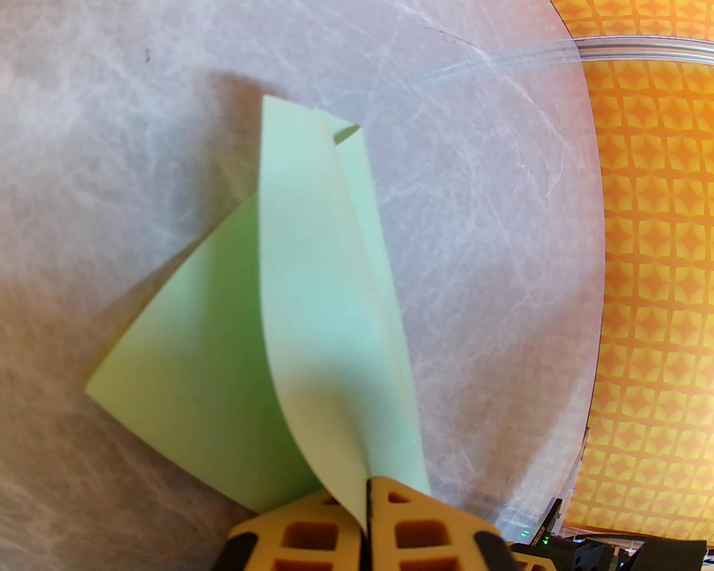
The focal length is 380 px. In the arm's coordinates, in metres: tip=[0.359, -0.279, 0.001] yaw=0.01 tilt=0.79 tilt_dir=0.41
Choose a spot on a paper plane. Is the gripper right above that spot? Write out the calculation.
Paper plane: at (312, 313)
Going straight down, the gripper lands at: (332, 470)
Offset right in the image ≈ -0.011 m
Offset up in the image ≈ 0.046 m
Image right, in the arm's axes = (cos(yaw), sin(yaw)) = (cos(0.01), sin(0.01)) = (1.000, 0.010)
Image up, in the arm's axes = (-sin(yaw), cos(yaw)) = (-0.010, 1.000)
Move = offset right × image right + offset up × image up = -0.011 × (1.000, 0.010) + 0.046 × (-0.010, 1.000) = (-0.011, 0.046) m
Goal = tip + move = (0.359, -0.279) + (-0.011, 0.046) = (0.348, -0.233) m
Length of the move = √((-0.011)² + 0.046²) = 0.047 m
Lined up (within 0.02 m)? 0.047 ≥ 0.02, so no
